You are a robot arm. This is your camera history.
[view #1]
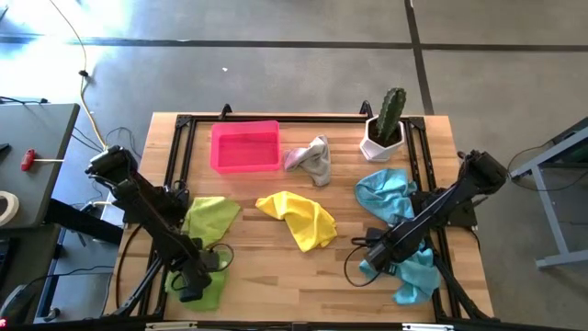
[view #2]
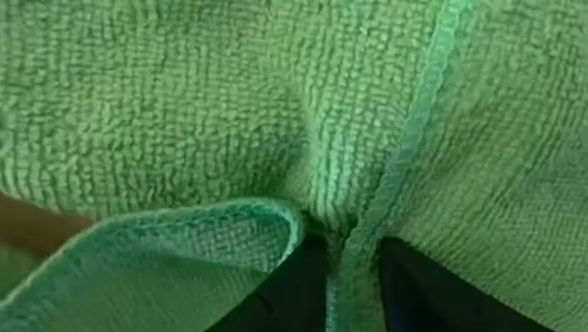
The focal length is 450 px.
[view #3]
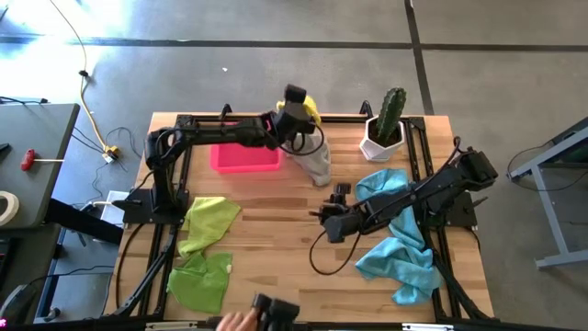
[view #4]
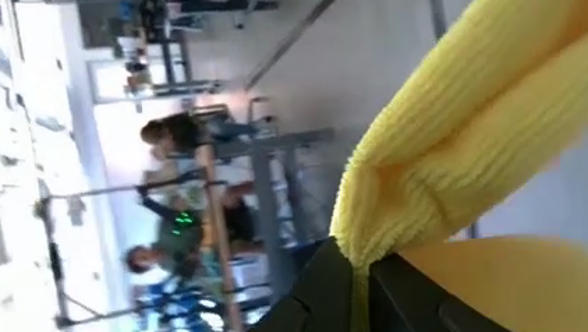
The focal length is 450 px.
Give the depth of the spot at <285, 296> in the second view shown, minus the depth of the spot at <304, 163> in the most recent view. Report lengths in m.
-3.218
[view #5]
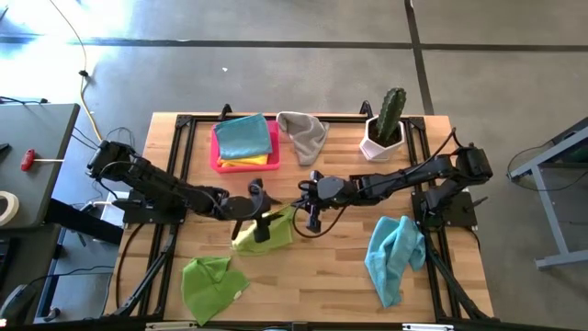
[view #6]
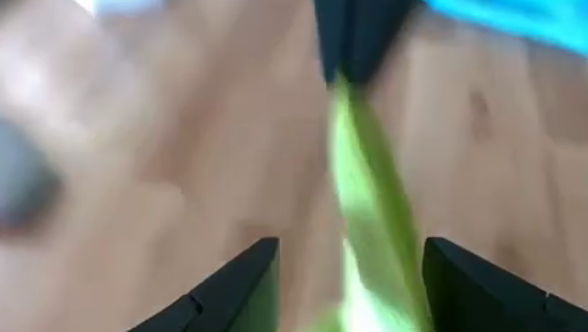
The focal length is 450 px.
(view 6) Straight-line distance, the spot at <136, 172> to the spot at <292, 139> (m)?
0.104
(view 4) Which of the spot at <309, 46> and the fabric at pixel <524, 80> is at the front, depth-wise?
fabric at pixel <524, 80>
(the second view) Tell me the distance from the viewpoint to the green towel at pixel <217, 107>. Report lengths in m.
0.097
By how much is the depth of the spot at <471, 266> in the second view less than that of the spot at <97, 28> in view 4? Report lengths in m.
3.765
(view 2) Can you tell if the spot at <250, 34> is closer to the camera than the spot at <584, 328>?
yep
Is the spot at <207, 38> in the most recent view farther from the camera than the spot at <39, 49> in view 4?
nope
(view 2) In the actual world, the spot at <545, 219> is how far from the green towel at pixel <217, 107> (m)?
0.090
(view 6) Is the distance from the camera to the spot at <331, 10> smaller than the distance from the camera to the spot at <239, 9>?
yep
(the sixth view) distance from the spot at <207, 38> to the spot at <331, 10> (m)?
0.280
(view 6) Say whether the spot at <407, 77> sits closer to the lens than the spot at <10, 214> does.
nope
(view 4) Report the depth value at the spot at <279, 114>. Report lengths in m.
3.664
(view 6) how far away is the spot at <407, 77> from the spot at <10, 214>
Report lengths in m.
0.282
